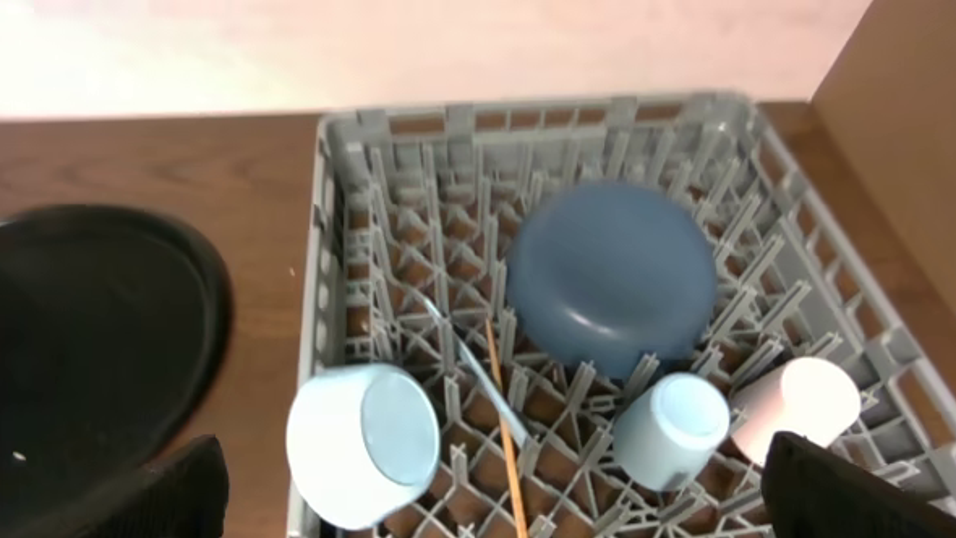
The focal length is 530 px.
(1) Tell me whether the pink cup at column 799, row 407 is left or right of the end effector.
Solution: right
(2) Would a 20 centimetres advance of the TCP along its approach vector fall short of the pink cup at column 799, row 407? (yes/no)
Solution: yes
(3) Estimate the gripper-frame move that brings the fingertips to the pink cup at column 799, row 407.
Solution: right by 22.1 centimetres, then down by 16.9 centimetres, then forward by 24.1 centimetres
